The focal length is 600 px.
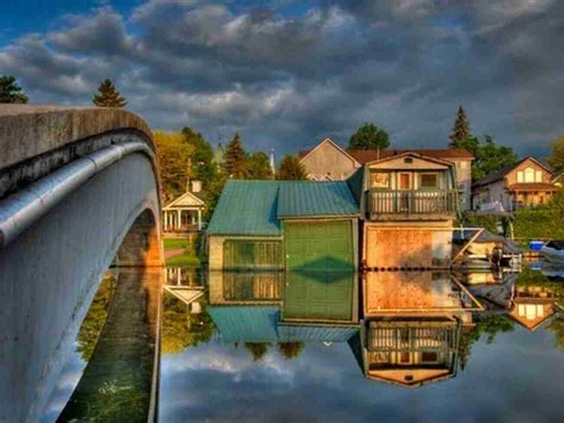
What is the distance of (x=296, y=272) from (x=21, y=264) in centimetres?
2981

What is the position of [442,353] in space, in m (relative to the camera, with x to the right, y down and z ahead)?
(3.66, 3.24, 13.73)

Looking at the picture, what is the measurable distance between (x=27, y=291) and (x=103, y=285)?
21.6 metres

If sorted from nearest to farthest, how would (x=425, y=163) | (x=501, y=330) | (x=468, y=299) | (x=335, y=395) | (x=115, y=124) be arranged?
(x=115, y=124)
(x=335, y=395)
(x=501, y=330)
(x=468, y=299)
(x=425, y=163)

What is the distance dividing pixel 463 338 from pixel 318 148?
5728cm

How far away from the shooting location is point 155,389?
996 centimetres

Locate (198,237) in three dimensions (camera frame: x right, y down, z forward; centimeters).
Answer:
(-697, 214, 5035)

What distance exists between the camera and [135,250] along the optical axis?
25.8 meters

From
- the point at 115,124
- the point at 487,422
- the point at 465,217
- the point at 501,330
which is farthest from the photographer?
the point at 465,217

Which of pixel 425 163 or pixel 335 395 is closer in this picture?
pixel 335 395

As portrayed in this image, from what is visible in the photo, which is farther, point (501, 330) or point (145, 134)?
point (501, 330)

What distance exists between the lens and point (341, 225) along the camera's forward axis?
33093mm

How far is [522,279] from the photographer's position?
2875 centimetres

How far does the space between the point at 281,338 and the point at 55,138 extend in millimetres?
12810

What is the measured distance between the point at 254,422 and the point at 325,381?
2921 millimetres

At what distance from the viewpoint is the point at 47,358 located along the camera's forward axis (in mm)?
3897

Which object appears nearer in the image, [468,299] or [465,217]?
[468,299]

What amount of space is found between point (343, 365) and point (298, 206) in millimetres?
21327

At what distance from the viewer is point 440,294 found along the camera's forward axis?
2351cm

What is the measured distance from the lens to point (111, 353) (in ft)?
39.7

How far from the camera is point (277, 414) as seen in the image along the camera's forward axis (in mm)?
9453

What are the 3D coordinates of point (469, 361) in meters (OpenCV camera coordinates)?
(4.10, 3.27, 13.18)

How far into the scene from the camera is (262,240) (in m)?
33.1
